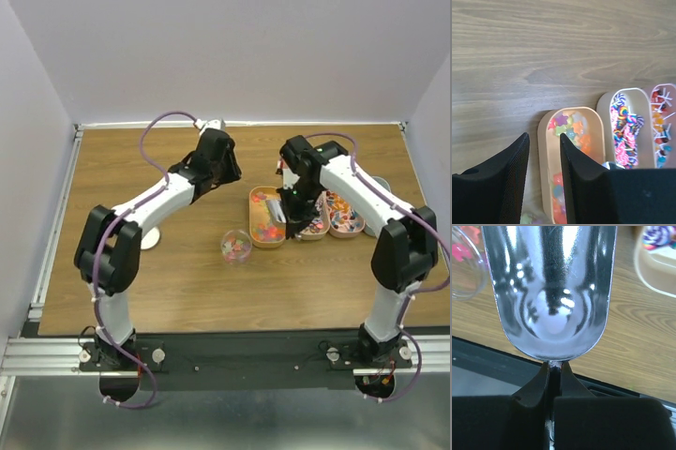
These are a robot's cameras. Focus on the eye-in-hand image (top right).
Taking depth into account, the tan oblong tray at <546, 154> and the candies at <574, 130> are 0.076 m apart.
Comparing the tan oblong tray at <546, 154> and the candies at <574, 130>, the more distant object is the candies.
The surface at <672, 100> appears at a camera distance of 0.415 m.
